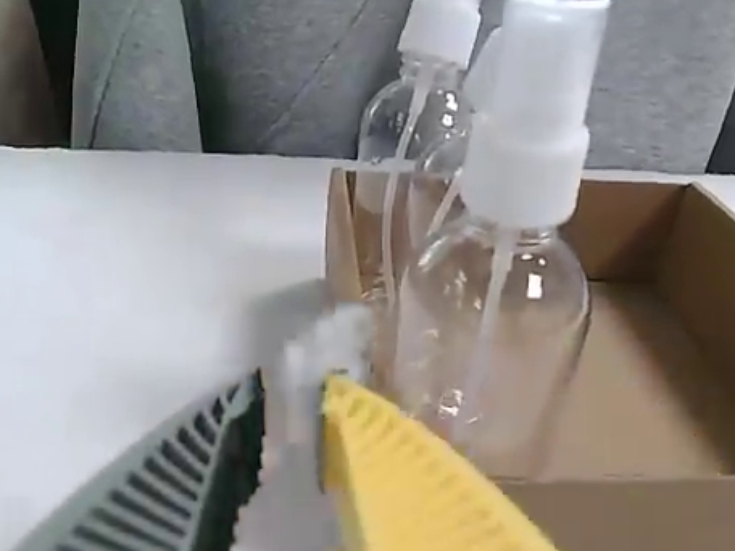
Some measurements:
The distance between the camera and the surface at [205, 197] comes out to 0.372 m.
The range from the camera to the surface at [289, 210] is 0.370 m.
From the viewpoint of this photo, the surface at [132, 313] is 0.287 m away.
